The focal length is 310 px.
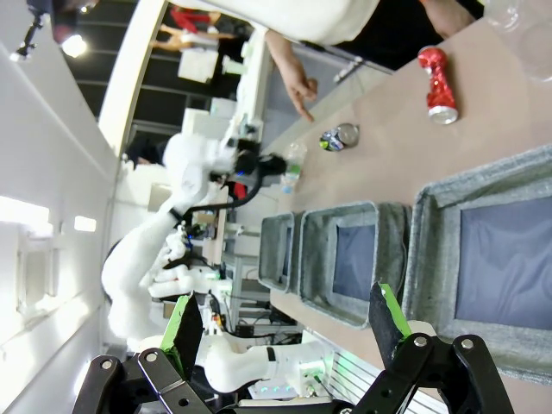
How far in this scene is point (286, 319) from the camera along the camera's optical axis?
260.2 cm

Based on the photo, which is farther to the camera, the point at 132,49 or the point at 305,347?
the point at 132,49

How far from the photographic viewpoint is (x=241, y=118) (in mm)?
2050

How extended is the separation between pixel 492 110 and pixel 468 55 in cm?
11.3

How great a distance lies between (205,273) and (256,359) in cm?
173.4

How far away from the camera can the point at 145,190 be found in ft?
19.54

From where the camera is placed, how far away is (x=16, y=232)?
1.97 meters

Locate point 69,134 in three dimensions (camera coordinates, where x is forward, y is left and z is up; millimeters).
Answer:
(2939, 2302, 890)

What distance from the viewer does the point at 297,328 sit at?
2529 mm

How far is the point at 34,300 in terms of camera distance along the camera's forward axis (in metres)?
2.27

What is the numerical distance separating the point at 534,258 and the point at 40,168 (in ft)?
10.88

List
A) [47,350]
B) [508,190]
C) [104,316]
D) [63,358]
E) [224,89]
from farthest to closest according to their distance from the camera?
[224,89], [104,316], [63,358], [47,350], [508,190]

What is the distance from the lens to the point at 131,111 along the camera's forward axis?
555.5 cm

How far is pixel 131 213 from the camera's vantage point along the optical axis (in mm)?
5789

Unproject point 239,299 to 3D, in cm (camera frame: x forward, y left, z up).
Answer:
(224.6, 25.6, -63.4)

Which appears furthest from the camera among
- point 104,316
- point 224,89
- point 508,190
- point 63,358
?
point 224,89

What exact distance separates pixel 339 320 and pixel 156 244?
1.567 ft

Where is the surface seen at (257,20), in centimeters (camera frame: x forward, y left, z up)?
(59.4, 3.7, 41.8)

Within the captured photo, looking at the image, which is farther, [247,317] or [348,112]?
[247,317]

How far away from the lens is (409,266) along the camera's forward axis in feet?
1.34

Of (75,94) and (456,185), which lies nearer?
(456,185)

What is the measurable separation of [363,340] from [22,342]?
2.85m

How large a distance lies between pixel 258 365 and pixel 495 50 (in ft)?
3.24
